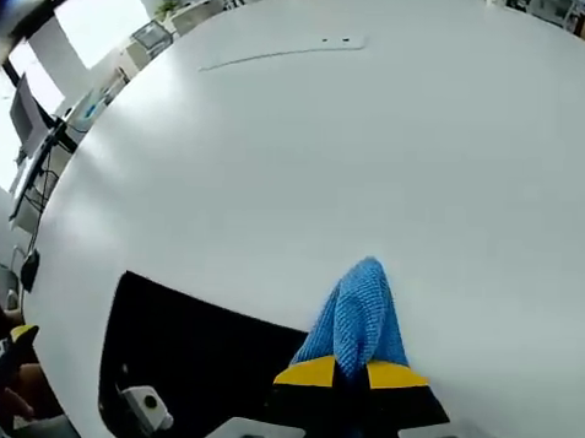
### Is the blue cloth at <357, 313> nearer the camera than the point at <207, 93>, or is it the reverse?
the blue cloth at <357, 313>

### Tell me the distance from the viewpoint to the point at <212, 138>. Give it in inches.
about 9.9 in

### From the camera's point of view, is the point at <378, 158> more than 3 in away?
yes

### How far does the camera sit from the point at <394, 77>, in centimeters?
about 23.2 cm

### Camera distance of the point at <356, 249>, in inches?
about 6.0 in

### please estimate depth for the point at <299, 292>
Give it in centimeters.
about 14.8 cm

